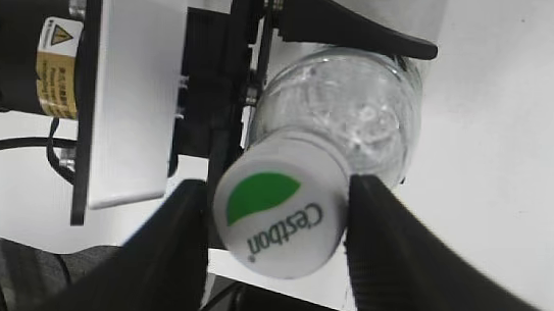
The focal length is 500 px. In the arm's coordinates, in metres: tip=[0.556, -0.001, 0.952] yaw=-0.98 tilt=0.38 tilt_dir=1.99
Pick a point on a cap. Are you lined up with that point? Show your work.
Cap: pixel (281, 208)
Going straight down, the gripper lands at: (281, 210)
Gap right in the picture ≈ 0.000 m
Gap up in the picture ≈ 0.000 m
Picture right, in the arm's axes = (cos(yaw), sin(yaw)) = (cos(-0.98), sin(-0.98)) = (0.557, -0.830)
Picture up, in the arm's axes = (-sin(yaw), cos(yaw)) = (0.830, 0.557)
Move = gap right × picture right + gap up × picture up = 0.000 × (0.557, -0.830) + 0.000 × (0.830, 0.557) = (0.000, 0.000) m
Target = tip + move = (0.556, -0.001) + (0.000, 0.000) = (0.556, -0.001) m
Length of the move = √(0.000² + 0.000²) = 0.000 m
Lined up (within 0.02 m)? 0.000 < 0.02, so yes
